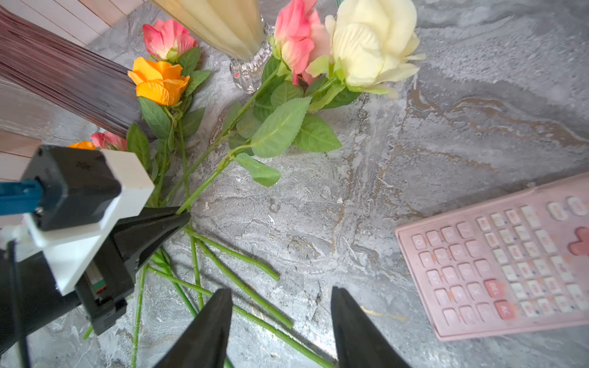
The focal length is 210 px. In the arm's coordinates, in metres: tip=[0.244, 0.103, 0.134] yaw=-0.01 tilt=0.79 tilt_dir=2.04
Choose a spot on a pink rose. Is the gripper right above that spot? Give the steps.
Pink rose: pixel (296, 34)
Where the gripper would land: (336, 262)
Offset right in the image ≈ -0.017 m
Offset up in the image ≈ 0.204 m
Image right, in the arm's axes = (cos(yaw), sin(yaw)) = (cos(-0.01), sin(-0.01)) = (1.000, -0.010)
Image up, in the arm's axes = (-sin(yaw), cos(yaw)) = (0.010, 1.000)
Move = offset right × image right + offset up × image up = -0.017 × (1.000, -0.010) + 0.204 × (0.010, 1.000) = (-0.015, 0.204) m
New position = tip + move = (0.244, 0.103) + (-0.015, 0.204) = (0.229, 0.307) m
Length of the move = √((-0.015)² + 0.204²) = 0.205 m
Lined up (within 0.02 m)? 0.205 ≥ 0.02, so no
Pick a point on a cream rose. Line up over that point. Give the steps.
Cream rose: pixel (373, 41)
Where the gripper would land: (336, 262)
Offset right in the image ≈ 0.048 m
Offset up in the image ≈ 0.153 m
Image right, in the arm's axes = (cos(yaw), sin(yaw)) = (cos(-0.01), sin(-0.01)) = (1.000, -0.010)
Image up, in the arm's axes = (-sin(yaw), cos(yaw)) = (0.010, 1.000)
Move = offset right × image right + offset up × image up = 0.048 × (1.000, -0.010) + 0.153 × (0.010, 1.000) = (0.050, 0.153) m
New position = tip + move = (0.244, 0.103) + (0.050, 0.153) = (0.294, 0.256) m
Length of the move = √(0.050² + 0.153²) = 0.161 m
Already lined up (within 0.02 m)? 0.161 ≥ 0.02, so no
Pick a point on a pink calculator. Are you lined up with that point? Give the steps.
Pink calculator: pixel (497, 260)
Where the gripper would land: (336, 262)
Offset right in the image ≈ 0.118 m
Offset up in the image ≈ 0.010 m
Image right, in the arm's axes = (cos(yaw), sin(yaw)) = (cos(-0.01), sin(-0.01)) = (1.000, -0.010)
Image up, in the arm's axes = (-sin(yaw), cos(yaw)) = (0.010, 1.000)
Move = offset right × image right + offset up × image up = 0.118 × (1.000, -0.010) + 0.010 × (0.010, 1.000) = (0.118, 0.009) m
New position = tip + move = (0.244, 0.103) + (0.118, 0.009) = (0.362, 0.112) m
Length of the move = √(0.118² + 0.009²) = 0.118 m
Lined up (within 0.02 m)? 0.118 ≥ 0.02, so no
